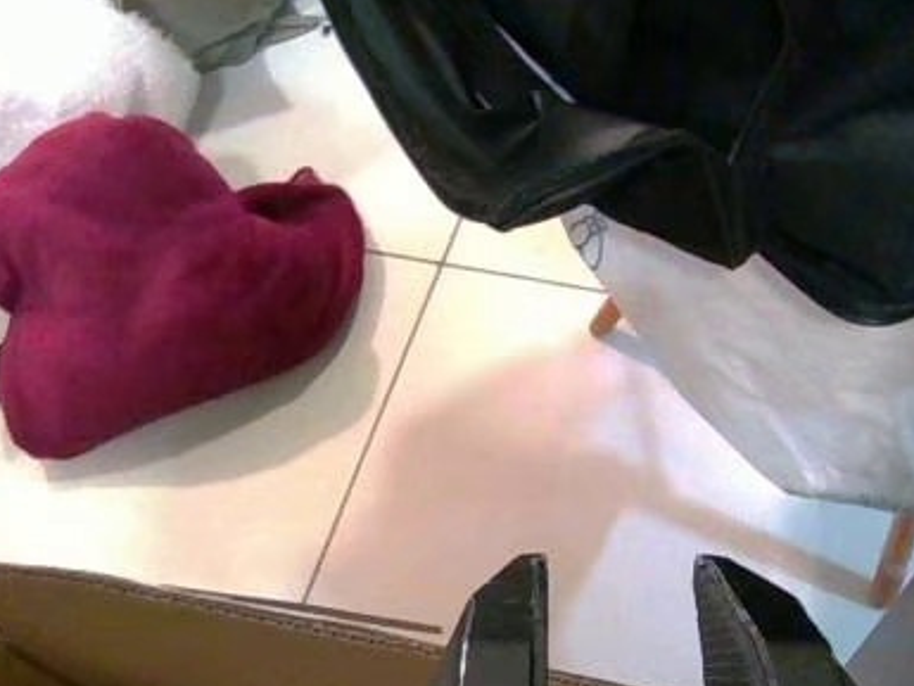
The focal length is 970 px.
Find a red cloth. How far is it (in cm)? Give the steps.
Position in the image: (157, 290)
Edge pixels: (84, 116), (200, 402)
Span in the image = sqrt((200 - 84)**2 + (402 - 116)**2) = 309 px
Actual span ~ 25.8 cm
Distance = focal length * actual span / span in the image = 970 * 25.8 / 309 = 81.0 cm
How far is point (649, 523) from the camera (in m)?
0.833
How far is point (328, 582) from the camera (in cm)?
83.2
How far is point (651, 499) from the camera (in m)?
0.842
